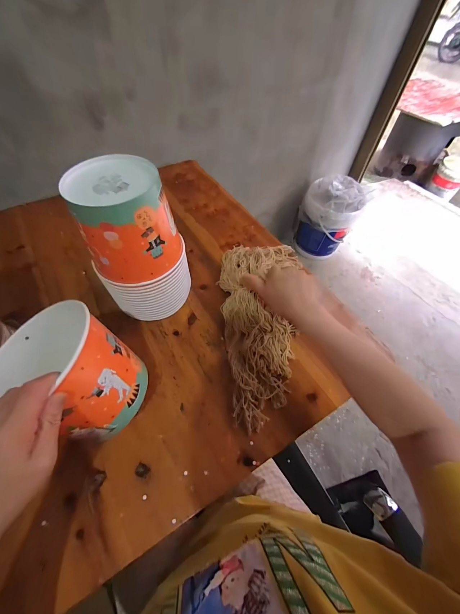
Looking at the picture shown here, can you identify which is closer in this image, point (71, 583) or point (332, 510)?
point (71, 583)

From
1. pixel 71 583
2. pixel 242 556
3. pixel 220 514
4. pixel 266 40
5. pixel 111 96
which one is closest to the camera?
pixel 242 556

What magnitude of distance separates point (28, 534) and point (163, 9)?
1063 mm

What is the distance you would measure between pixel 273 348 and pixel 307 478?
0.360 m

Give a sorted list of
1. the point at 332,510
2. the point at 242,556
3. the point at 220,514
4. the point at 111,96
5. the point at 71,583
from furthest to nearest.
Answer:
the point at 111,96 → the point at 332,510 → the point at 220,514 → the point at 71,583 → the point at 242,556

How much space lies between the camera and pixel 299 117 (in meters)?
1.011

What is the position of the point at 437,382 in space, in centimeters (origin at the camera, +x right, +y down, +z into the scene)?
(93.8, 34.3, 110.2)

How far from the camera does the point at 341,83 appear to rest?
1.017 meters

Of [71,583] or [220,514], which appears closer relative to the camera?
[71,583]

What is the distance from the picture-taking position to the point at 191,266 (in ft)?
1.909

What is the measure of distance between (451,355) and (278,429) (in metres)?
1.274

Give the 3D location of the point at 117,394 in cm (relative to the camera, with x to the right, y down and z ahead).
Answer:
(-14.3, 11.2, 31.0)

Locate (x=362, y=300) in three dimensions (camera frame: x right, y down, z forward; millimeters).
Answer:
(719, -36, 1323)

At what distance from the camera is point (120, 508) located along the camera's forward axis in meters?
0.340

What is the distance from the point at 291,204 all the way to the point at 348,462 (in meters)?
1.294

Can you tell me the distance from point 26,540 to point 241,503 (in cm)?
31.7

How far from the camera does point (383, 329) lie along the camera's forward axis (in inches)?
51.02

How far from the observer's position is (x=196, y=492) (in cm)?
34.8

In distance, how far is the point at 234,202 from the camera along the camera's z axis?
71.4 cm

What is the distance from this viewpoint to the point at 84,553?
1.035 feet

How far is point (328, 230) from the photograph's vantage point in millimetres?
1272

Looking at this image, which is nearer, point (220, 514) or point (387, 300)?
point (220, 514)

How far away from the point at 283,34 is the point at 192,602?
1.264 meters
